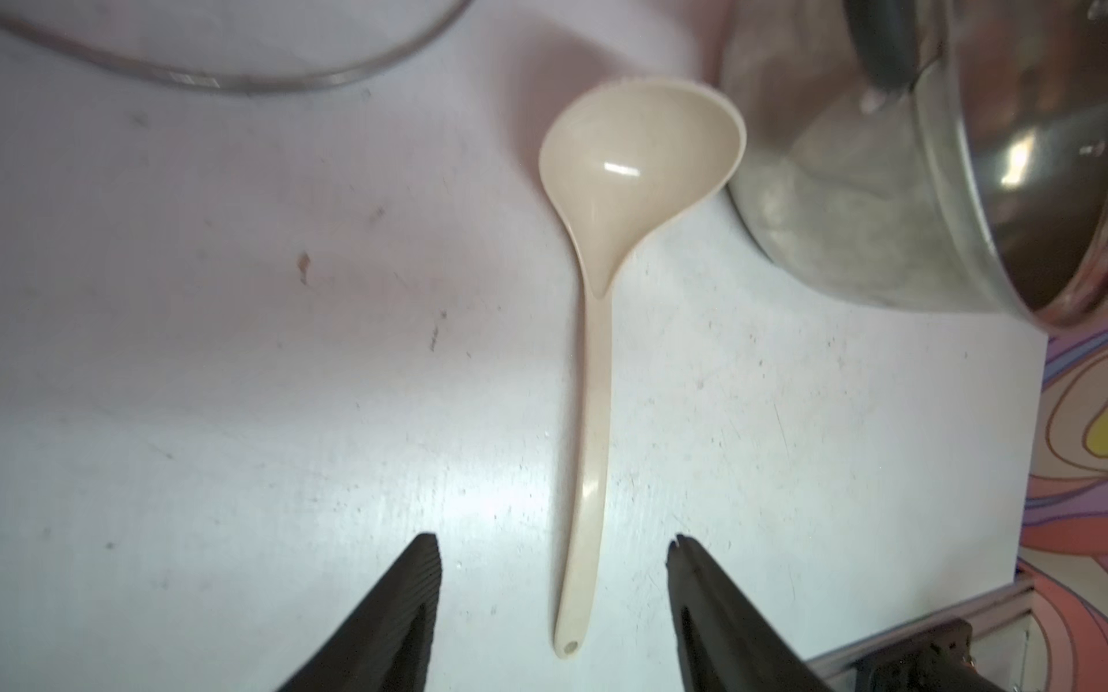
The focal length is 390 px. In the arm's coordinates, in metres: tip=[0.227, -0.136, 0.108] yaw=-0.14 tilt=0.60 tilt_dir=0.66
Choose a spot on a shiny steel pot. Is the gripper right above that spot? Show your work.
Shiny steel pot: at (921, 179)
Spot straight below the gripper: (467, 442)
Gap right in the image ≈ 0.156 m
Gap up in the image ≈ 0.105 m
Image right, in the arm's axes = (cos(yaw), sin(yaw)) = (cos(-0.14), sin(-0.14)) = (0.990, -0.140)
Image up, in the arm's axes = (-sin(yaw), cos(yaw)) = (0.140, 0.990)
Move = gap right × image right + gap up × image up = 0.156 × (0.990, -0.140) + 0.105 × (0.140, 0.990) = (0.169, 0.082) m
New position = tip + move = (0.227, -0.136) + (0.169, 0.082) = (0.396, -0.054) m
Length of the move = √(0.169² + 0.082²) = 0.188 m
Lined up (within 0.02 m)? 0.188 ≥ 0.02, so no
